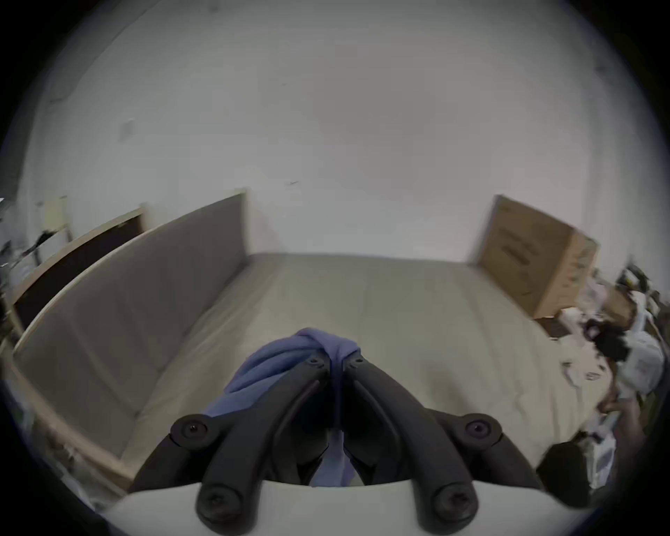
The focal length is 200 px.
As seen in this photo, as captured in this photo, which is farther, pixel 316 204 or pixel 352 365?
pixel 316 204

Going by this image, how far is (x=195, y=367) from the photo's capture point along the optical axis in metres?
0.441

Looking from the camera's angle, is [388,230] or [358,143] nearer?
[358,143]

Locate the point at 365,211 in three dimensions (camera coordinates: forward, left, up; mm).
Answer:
(1026, -163, 304)

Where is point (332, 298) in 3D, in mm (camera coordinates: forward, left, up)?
(785, 12, -118)

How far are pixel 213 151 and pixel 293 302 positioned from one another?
94.6 centimetres

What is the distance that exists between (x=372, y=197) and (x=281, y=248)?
58.8cm

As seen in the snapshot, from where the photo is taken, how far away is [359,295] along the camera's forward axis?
812 millimetres

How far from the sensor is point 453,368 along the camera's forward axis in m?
0.483

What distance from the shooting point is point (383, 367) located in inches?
19.85

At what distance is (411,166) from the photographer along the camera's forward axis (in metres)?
0.898

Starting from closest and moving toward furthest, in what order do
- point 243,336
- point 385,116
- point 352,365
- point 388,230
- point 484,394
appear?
point 352,365, point 484,394, point 243,336, point 385,116, point 388,230

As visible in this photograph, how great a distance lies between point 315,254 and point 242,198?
1.705 ft

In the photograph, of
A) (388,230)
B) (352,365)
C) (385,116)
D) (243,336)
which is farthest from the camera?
(388,230)

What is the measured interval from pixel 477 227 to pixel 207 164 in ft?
5.503

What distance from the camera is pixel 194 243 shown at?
578 mm

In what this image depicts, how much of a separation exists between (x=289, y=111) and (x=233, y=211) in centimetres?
58.2

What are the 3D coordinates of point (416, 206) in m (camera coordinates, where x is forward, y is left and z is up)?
(1.001, -0.444, 0.344)

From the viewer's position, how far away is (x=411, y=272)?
100.3 cm

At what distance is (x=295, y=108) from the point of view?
2.509 ft

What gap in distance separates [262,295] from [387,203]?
76.6cm

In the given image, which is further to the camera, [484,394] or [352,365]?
[484,394]

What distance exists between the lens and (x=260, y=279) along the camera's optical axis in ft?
2.922
